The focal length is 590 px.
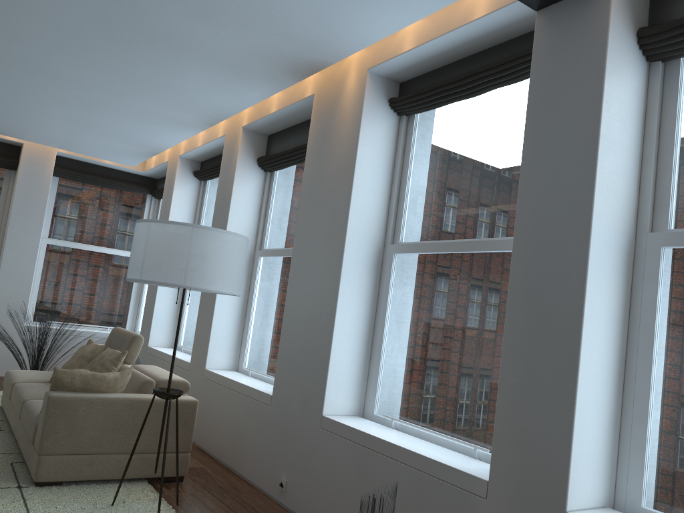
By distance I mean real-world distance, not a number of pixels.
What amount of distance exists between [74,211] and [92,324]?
1.62 m

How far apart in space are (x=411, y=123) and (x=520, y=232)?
5.42ft

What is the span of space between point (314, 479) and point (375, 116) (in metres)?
2.43

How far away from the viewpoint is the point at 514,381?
261cm

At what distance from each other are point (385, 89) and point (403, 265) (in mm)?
1242

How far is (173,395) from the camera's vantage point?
140 inches

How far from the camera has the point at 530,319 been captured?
2.60m

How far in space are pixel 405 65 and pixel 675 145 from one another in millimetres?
1839

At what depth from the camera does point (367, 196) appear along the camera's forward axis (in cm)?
402

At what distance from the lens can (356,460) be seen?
3434 millimetres

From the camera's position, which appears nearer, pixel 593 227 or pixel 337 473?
pixel 593 227

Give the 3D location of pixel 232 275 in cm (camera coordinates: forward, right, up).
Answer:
(354, -66, -11)

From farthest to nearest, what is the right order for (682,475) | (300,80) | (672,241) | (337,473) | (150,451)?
(300,80) → (150,451) → (337,473) → (672,241) → (682,475)

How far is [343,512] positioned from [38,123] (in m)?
5.50

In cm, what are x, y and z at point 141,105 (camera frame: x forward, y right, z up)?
(545, -184, 139)

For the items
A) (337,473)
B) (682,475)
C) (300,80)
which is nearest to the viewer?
(682,475)

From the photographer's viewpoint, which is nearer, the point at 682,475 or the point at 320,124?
the point at 682,475

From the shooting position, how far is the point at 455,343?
3403 millimetres

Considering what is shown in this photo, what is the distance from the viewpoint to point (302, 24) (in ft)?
11.5

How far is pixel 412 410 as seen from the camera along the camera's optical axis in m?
3.60

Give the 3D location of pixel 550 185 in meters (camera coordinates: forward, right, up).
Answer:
(2.63, 0.92, 0.32)

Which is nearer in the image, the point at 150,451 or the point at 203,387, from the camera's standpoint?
the point at 150,451

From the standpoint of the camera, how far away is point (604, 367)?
8.10ft
